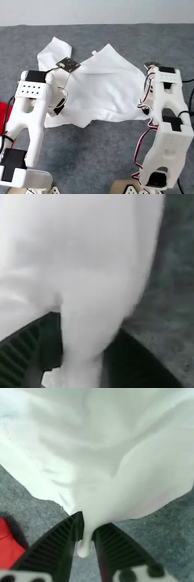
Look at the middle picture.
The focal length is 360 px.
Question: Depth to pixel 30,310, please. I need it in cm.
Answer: 12.8 cm from the camera.

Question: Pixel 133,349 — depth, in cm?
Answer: Depth: 11.2 cm.

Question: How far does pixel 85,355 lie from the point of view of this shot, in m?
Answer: Close to 0.123 m.

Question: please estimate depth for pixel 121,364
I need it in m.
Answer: Its depth is about 0.106 m.

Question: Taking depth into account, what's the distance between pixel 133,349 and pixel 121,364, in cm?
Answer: 0.8 cm or so.

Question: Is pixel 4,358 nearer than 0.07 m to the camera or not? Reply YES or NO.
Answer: NO

